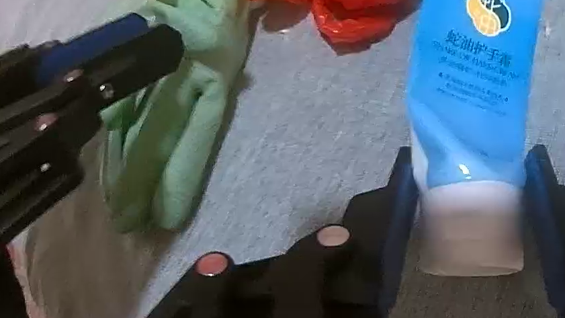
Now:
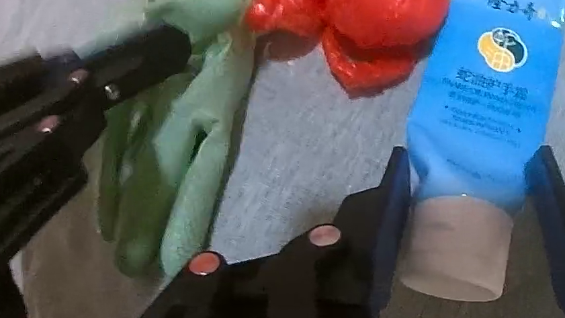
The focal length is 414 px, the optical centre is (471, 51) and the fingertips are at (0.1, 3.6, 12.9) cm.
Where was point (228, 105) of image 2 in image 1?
[224, 69]
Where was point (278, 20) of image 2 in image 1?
out of view
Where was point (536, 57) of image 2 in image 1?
[519, 21]
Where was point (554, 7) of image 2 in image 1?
out of view
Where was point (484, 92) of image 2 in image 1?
[472, 58]
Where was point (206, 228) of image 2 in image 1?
[202, 177]
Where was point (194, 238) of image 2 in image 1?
[190, 186]
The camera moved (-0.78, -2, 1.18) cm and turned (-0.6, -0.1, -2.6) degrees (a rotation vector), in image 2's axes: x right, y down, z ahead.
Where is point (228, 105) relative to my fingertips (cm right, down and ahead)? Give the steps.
Match in image 1: (224, 69)
Lens distortion: too large to triangulate
Depth by eye ≈ 13.9 cm
Right of the camera ≈ -9.4 cm
Down from the camera ≈ 2.1 cm
From the fingertips = (right, down, depth) - fingertips = (-9.4, 2.1, 13.9) - (0.1, 3.6, 12.9) = (-9.5, -1.5, 1.0) cm
Would closing now pinch that exact spot? no
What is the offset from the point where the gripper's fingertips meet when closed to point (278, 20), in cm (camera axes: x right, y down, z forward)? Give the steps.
Match in image 1: out of view, so can't triangulate
Depth by eye ≈ 14.7 cm
Right of the camera ≈ -7.4 cm
Down from the camera ≈ -1.2 cm
From the fingertips = (right, down, depth) - fingertips = (-7.4, -1.2, 14.7) - (0.1, 3.6, 12.9) = (-7.5, -4.8, 1.8) cm
Would closing now pinch that exact spot? no
